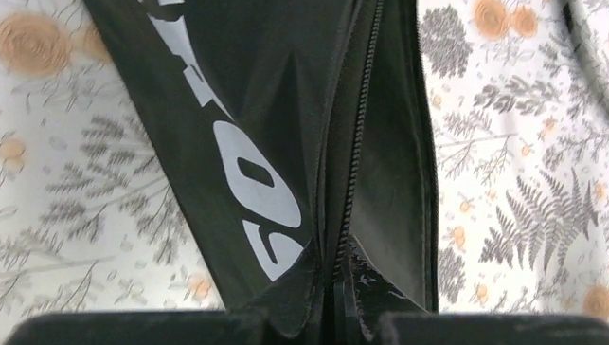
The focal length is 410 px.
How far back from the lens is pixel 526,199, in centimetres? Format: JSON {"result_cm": 36.9}
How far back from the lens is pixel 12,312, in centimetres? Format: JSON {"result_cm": 25.9}
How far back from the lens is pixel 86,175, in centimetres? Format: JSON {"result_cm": 27.3}
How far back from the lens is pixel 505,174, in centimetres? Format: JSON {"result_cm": 36.3}
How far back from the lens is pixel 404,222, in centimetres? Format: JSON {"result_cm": 27.0}
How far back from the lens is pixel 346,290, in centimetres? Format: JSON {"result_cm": 8.9}
